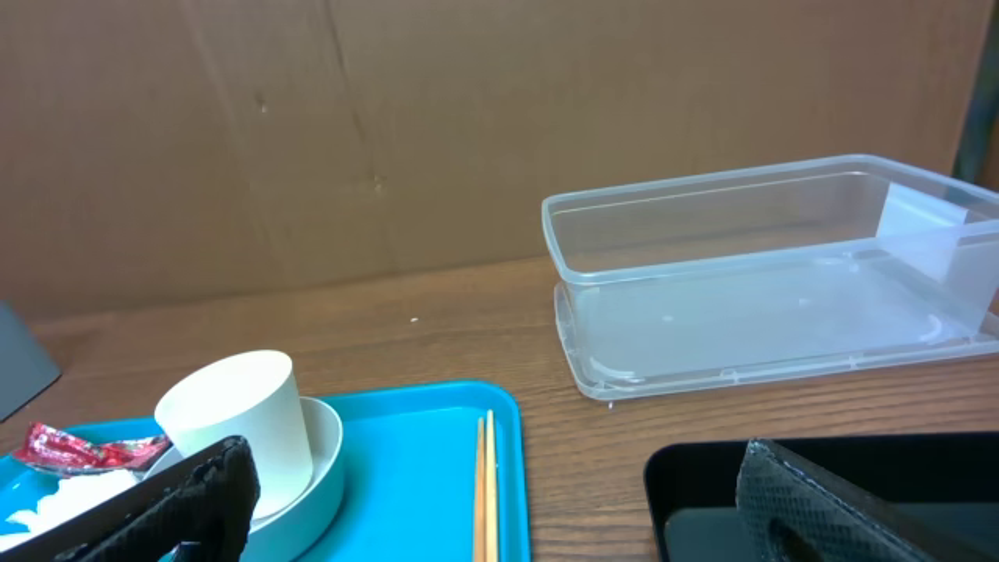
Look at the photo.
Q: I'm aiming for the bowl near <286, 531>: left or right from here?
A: Left
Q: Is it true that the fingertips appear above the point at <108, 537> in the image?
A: Yes
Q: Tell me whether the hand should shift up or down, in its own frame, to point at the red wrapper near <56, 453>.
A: Down
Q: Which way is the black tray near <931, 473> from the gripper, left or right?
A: Right
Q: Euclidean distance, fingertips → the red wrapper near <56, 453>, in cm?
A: About 43.1 centimetres
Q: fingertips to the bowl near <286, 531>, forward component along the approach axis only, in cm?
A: About 11.6 centimetres
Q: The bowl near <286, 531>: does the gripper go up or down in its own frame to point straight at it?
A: Down
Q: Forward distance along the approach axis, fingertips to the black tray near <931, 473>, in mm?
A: About 121 millimetres
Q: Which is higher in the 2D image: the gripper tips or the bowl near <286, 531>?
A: The gripper tips
